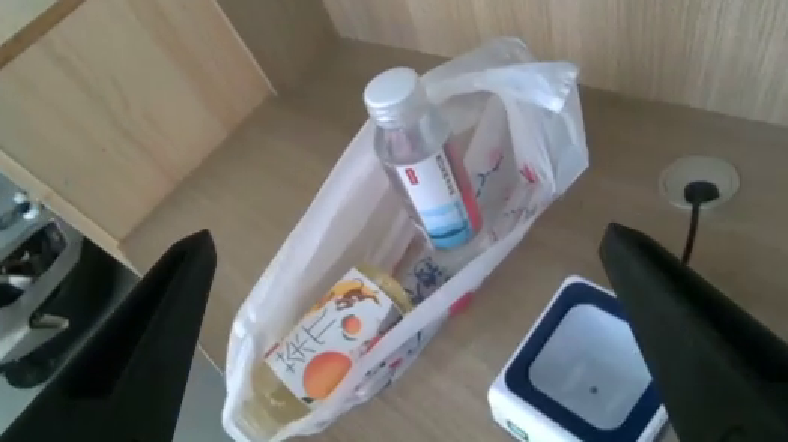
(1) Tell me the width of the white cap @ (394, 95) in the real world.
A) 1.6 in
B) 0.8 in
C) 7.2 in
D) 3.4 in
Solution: A)
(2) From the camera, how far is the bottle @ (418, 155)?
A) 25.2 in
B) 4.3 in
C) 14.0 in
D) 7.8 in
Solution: C)
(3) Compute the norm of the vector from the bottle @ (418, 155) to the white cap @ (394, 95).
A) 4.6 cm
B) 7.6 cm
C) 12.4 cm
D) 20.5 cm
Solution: A)
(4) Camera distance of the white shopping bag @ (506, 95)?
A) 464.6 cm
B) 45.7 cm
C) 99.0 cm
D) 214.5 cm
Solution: B)
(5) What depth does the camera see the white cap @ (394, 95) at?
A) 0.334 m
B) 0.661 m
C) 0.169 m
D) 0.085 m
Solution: A)
